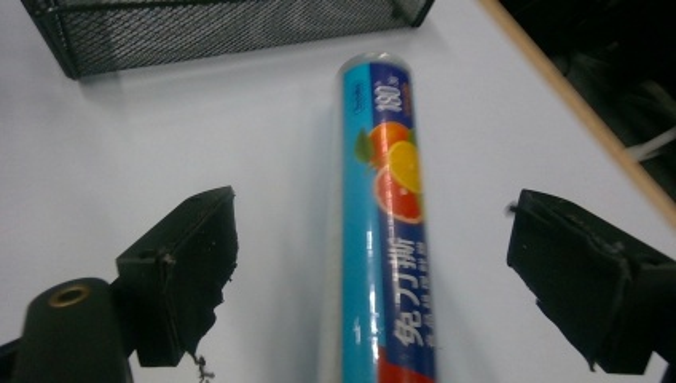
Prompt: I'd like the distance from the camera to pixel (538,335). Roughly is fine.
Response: From where the picture was taken, pixel (538,335) is about 23 cm away.

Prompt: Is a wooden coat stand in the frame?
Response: No.

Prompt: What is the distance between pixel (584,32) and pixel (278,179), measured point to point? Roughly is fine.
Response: The straight-line distance between pixel (584,32) and pixel (278,179) is 203 cm.

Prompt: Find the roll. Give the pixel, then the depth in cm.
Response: (386,240), 17 cm

